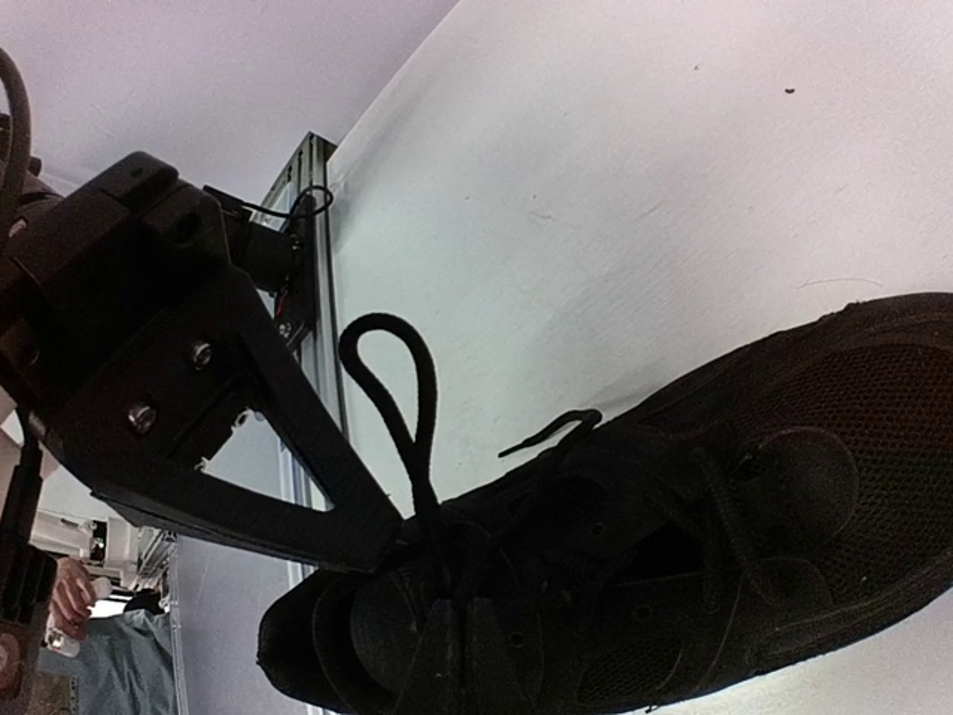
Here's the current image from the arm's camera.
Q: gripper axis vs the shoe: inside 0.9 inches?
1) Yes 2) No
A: 2
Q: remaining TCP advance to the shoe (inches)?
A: 0.4 inches
